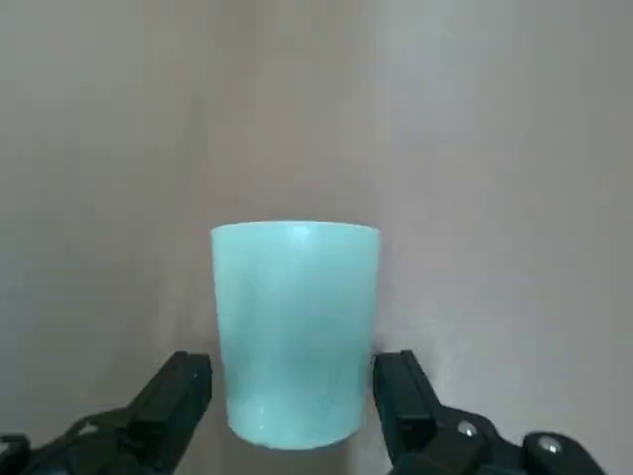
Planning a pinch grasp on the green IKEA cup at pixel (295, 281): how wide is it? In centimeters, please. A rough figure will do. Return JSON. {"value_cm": 6}
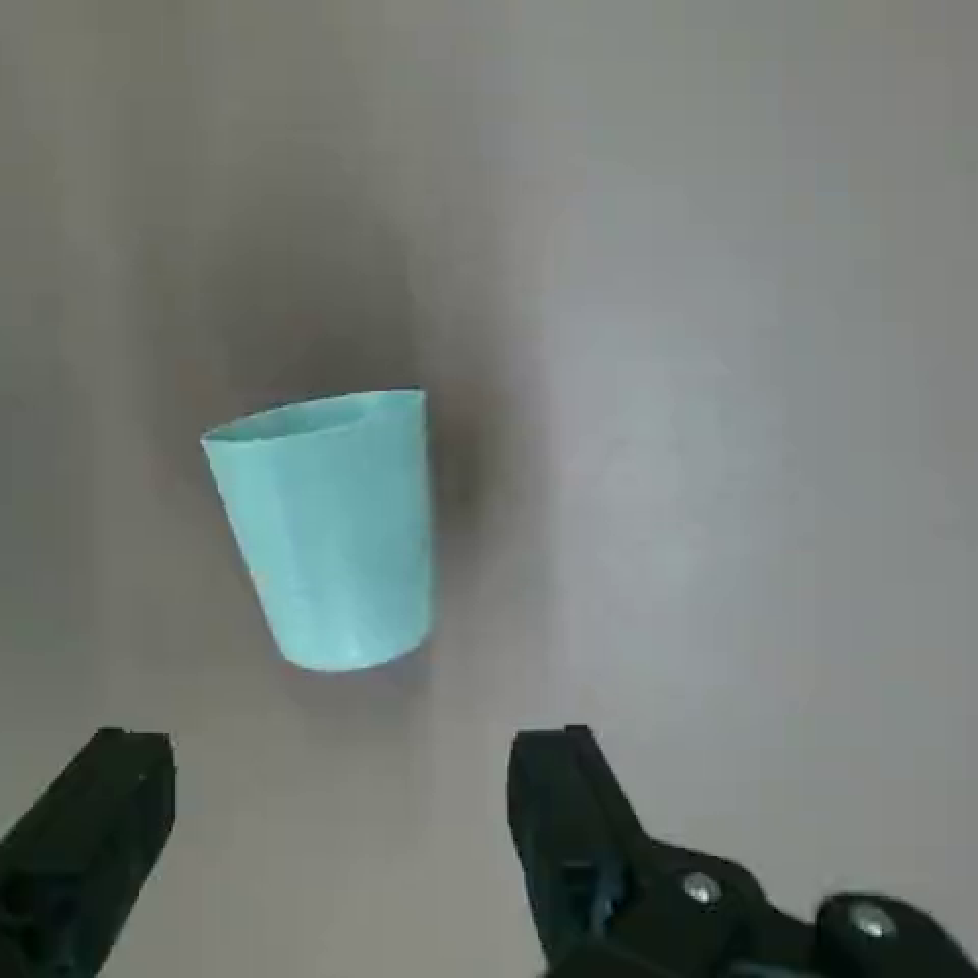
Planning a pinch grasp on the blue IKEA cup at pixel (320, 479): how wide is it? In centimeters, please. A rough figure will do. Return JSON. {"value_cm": 6}
